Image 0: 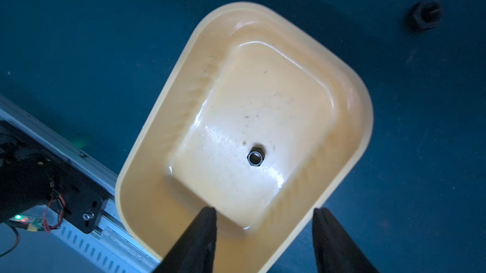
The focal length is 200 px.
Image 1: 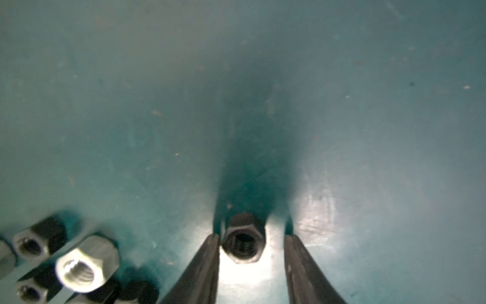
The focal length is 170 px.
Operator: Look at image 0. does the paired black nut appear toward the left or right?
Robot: right
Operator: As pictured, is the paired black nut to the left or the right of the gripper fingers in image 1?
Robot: left
